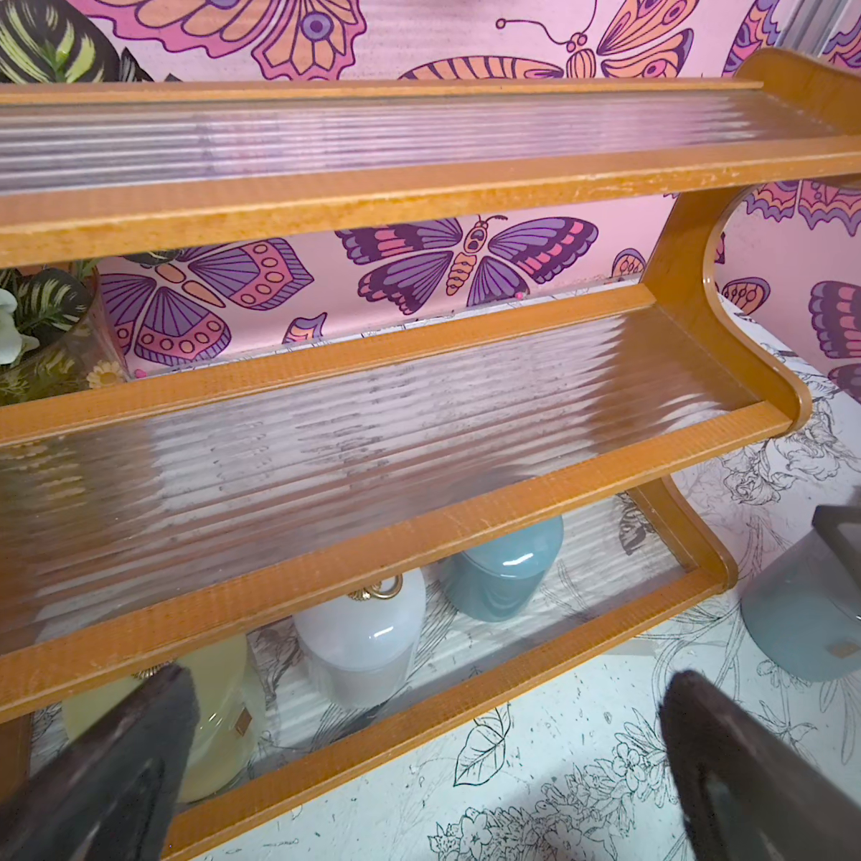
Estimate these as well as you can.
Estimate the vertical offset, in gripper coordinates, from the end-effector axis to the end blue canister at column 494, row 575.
12.3 centimetres down

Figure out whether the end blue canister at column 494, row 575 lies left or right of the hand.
right

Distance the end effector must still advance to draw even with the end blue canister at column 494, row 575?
about 16.1 centimetres

